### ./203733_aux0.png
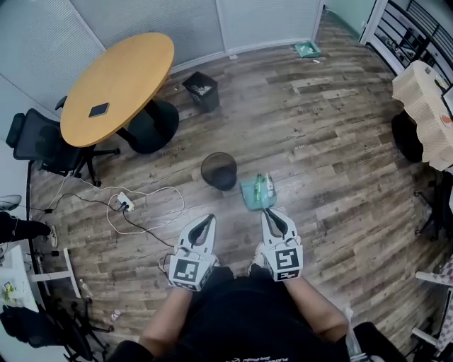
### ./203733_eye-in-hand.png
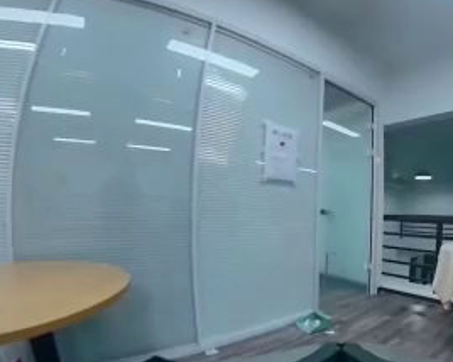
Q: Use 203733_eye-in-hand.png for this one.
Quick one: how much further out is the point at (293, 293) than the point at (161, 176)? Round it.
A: 0.3 metres
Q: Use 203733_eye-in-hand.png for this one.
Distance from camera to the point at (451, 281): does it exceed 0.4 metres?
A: yes
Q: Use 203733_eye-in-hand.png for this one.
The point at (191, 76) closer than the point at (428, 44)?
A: yes
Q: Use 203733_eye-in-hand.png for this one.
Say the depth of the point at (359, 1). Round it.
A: 2.0 metres
